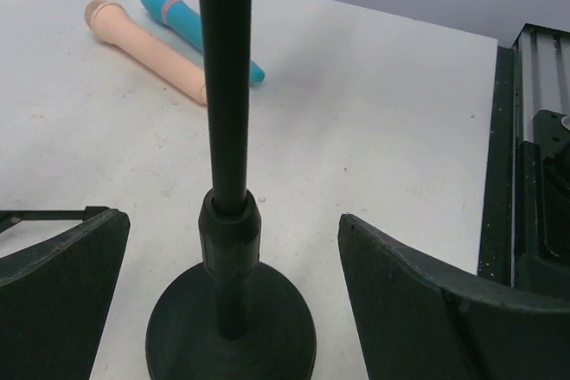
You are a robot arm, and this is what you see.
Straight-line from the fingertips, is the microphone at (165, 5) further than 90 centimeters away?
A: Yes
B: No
B: No

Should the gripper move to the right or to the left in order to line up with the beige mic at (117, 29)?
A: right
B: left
B: left

